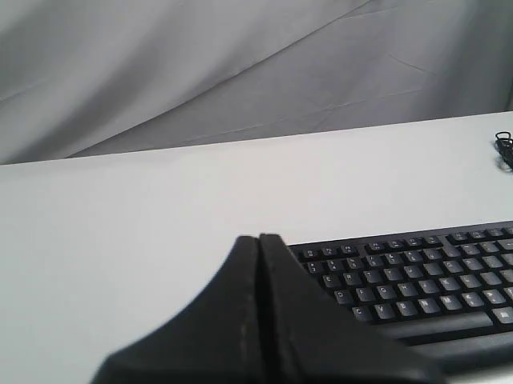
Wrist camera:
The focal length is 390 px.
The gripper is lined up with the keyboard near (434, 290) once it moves 149 mm to the right and 137 mm down.
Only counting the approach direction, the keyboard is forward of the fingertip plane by 179 mm.
